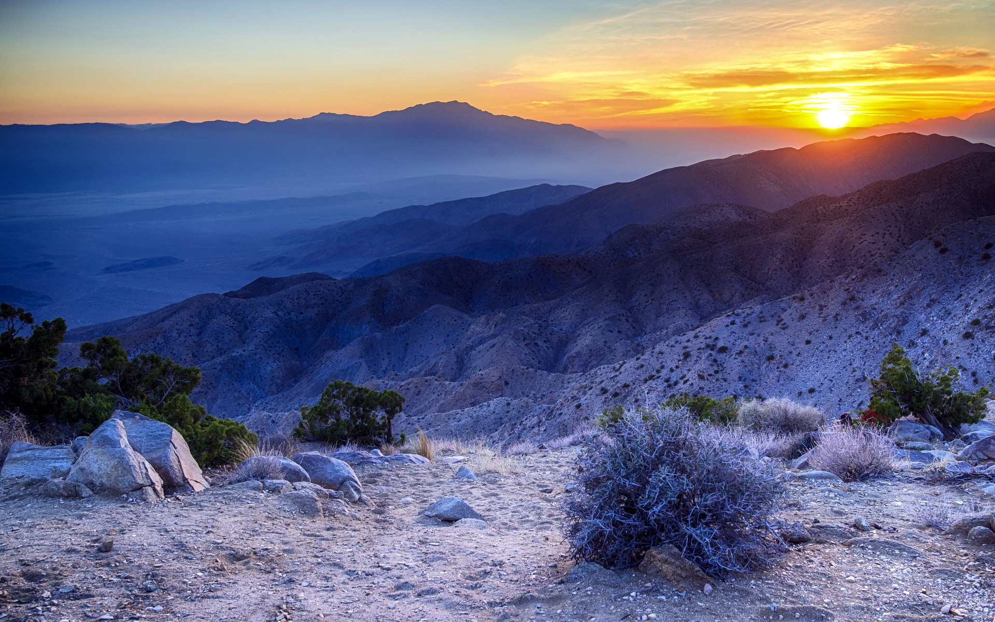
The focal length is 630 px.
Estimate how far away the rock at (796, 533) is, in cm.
537.5
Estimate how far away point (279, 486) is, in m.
7.45
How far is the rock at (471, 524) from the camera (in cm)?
700.6
